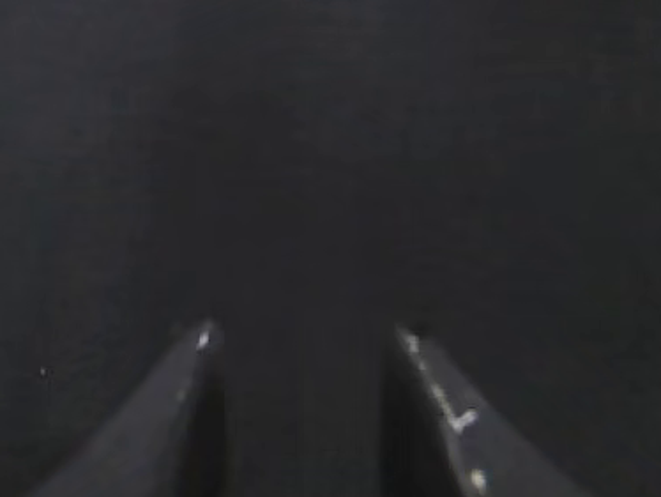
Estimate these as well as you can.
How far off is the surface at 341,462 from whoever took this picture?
approx. 0.286 meters
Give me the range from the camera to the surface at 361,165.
approx. 0.356 meters
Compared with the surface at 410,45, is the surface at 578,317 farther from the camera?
no
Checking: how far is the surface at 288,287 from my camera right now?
approx. 0.322 meters
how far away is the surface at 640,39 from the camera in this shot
approx. 0.404 meters
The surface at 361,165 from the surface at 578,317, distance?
approx. 0.102 meters
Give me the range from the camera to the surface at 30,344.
approx. 0.306 meters
